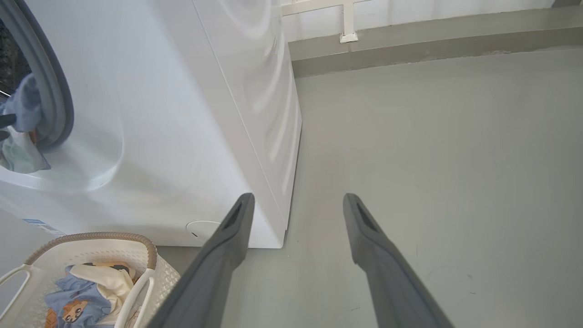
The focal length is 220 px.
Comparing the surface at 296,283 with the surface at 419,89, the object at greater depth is the surface at 419,89.
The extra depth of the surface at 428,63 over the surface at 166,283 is 0.419 m.
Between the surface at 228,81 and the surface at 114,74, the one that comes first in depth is the surface at 114,74.
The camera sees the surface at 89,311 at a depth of 0.341 m.
